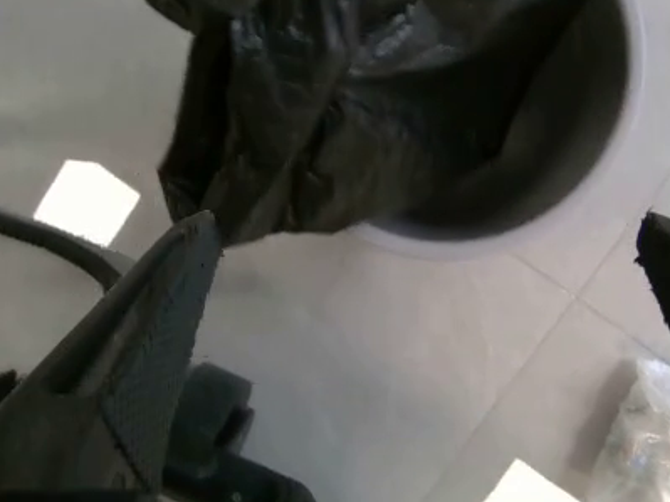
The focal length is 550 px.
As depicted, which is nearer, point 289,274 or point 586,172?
point 586,172

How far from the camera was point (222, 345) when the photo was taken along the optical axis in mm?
643

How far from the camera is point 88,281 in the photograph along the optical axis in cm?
60.4

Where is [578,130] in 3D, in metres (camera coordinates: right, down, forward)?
(0.188, -0.093, 0.402)

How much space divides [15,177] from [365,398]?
436 millimetres

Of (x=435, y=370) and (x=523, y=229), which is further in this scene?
(x=435, y=370)

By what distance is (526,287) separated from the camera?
23.32 inches

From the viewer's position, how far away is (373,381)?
2.024 feet

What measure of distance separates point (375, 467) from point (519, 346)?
0.213 meters

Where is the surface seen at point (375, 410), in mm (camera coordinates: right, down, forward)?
(48, 180, 617)

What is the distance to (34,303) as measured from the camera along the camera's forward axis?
0.608 metres

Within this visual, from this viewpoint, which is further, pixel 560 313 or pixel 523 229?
pixel 560 313

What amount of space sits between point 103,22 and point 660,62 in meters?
0.588

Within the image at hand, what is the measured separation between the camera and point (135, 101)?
0.588 metres

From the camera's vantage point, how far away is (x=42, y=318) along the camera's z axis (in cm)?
60.8

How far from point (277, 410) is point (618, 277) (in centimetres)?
41.2

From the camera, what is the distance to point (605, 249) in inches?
22.73

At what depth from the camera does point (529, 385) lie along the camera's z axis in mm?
595

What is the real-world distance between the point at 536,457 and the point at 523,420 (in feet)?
0.146

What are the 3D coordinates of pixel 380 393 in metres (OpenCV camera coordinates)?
(0.053, 0.161, 0.616)

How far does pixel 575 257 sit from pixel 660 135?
0.162 meters
